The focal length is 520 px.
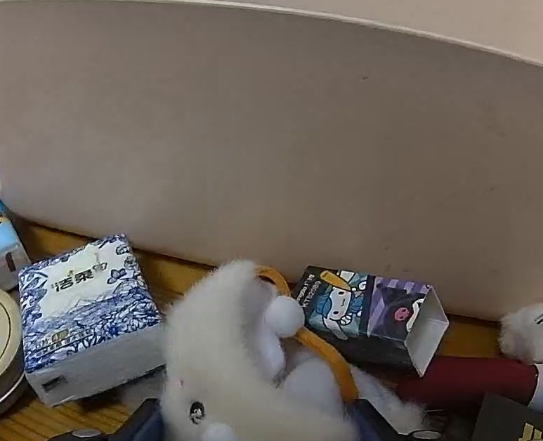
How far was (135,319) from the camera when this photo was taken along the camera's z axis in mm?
152

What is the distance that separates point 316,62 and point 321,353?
75 millimetres

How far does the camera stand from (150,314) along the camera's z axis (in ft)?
0.504

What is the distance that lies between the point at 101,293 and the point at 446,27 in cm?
25.2

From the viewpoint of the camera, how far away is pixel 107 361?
14.8 centimetres

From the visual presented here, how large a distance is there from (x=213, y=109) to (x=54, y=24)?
0.055 meters

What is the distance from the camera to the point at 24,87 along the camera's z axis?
0.161m

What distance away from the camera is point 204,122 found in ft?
0.504

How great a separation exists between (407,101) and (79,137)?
10.9 centimetres

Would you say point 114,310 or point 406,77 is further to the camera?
point 114,310

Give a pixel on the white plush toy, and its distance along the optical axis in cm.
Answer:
(256, 414), 11.6 cm

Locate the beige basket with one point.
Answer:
(298,133)

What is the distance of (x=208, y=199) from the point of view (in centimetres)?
17.8

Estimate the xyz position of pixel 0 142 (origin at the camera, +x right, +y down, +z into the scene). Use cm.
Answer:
(-10.6, -3.4, 18.7)

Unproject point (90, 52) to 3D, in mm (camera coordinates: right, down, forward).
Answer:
(-52, -51, 144)

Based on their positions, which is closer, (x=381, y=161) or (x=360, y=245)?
(x=381, y=161)

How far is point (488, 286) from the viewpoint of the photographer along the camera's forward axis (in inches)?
6.96

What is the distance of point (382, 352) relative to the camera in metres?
0.151

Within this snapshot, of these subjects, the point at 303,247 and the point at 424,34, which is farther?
the point at 303,247
